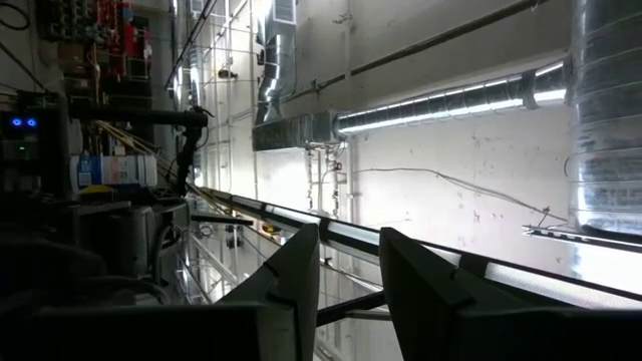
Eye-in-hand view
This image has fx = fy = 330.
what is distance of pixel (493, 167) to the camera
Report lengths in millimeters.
~2014 millimeters
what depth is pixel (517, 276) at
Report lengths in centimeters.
~117 centimeters
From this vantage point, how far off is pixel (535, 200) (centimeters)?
~182 centimeters
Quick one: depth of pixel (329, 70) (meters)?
~3.34 meters
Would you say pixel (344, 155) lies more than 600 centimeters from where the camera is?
nope
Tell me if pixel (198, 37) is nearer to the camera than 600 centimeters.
yep
